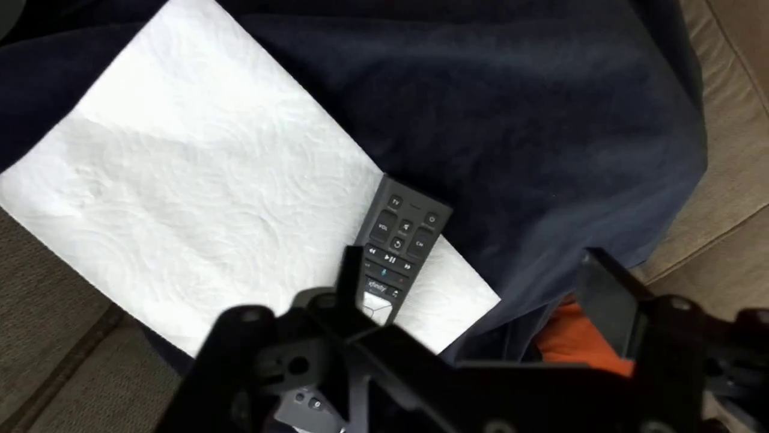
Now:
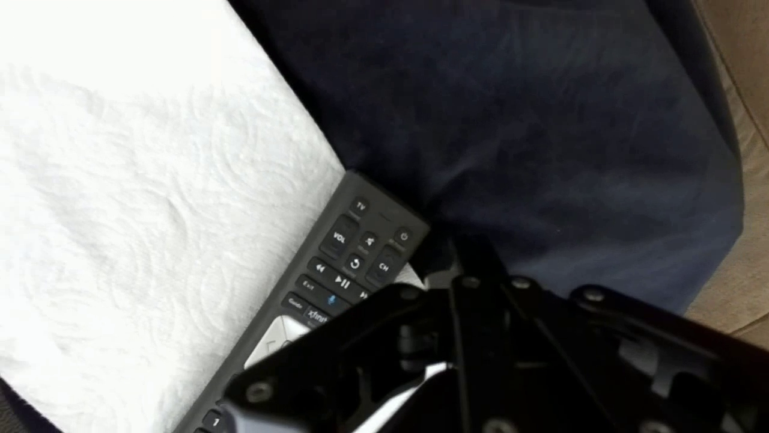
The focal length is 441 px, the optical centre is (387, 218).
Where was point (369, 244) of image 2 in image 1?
[406, 228]
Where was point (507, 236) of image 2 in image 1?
[514, 206]
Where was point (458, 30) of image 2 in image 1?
[463, 48]
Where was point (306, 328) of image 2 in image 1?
[370, 294]
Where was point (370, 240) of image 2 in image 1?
[406, 226]
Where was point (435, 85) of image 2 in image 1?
[447, 94]
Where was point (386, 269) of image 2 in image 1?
[421, 245]
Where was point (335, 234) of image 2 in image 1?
[380, 225]
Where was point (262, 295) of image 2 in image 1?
[335, 272]
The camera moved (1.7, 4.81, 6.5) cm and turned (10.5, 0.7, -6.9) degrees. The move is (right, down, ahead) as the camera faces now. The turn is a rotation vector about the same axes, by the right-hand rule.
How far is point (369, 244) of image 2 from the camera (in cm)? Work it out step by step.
In image 1: (406, 228)
Lens distortion: small
With the camera's turn undone = (406, 228) rotated by (-10.5, -0.7, 6.9) degrees = (395, 312)
Shift in y = 312 - 244 = 68 px
Pixels from centre = 312 - 218 = 94 px
Depth = (focal length * move down - pixels from centre * move ahead) / shift = (441 * 4.81 - 94 * 6.5) / 68 = (2121.21 - 611) / 68 = 1510.21 / 68 = 22.2 cm
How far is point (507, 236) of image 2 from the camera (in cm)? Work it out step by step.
In image 1: (514, 206)
Lens distortion: small
With the camera's turn undone = (514, 206) rotated by (-10.5, -0.7, 6.9) degrees = (506, 302)
Shift in y = 302 - 236 = 66 px
Pixels from centre = 302 - 218 = 84 px
Depth = (focal length * move down - pixels from centre * move ahead) / shift = (441 * 4.81 - 84 * 6.5) / 66 = (2121.21 - 546) / 66 = 1575.21 / 66 = 23.9 cm
